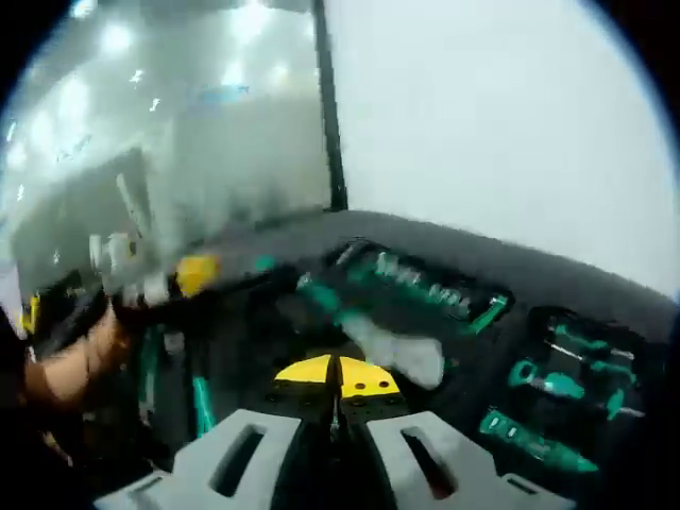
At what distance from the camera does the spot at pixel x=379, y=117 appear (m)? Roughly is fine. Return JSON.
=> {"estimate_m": 0.58}
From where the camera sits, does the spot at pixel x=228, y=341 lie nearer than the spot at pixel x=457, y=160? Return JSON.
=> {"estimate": true}
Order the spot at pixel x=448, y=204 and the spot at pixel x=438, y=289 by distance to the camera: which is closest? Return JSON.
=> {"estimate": "spot at pixel x=438, y=289"}
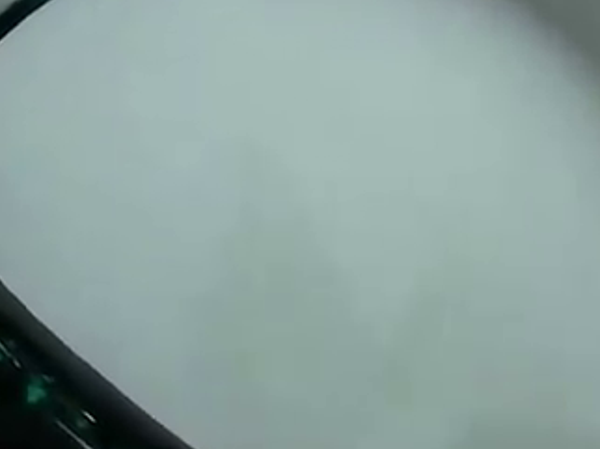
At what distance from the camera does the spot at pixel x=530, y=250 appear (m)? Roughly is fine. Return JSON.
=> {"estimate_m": 0.70}
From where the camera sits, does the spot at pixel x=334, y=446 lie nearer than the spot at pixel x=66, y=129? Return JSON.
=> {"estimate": true}
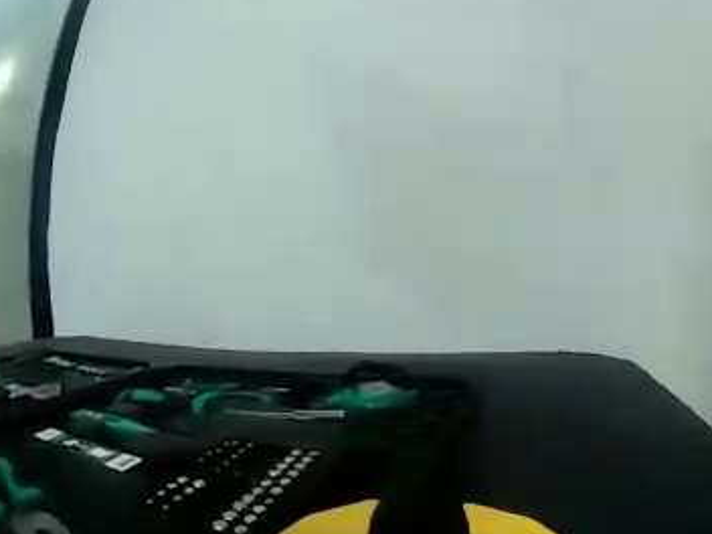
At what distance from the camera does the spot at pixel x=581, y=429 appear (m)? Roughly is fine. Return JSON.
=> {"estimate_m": 0.23}
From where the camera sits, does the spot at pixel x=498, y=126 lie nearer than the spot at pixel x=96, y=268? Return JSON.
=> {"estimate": true}
